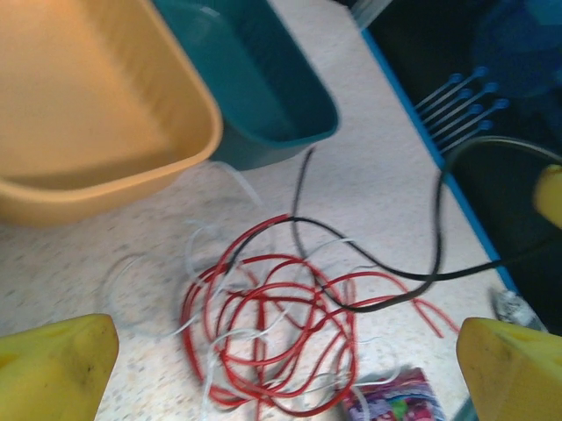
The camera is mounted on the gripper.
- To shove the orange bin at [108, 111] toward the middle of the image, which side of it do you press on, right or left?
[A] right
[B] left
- [B] left
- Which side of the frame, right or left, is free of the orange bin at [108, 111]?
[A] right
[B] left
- [A] right
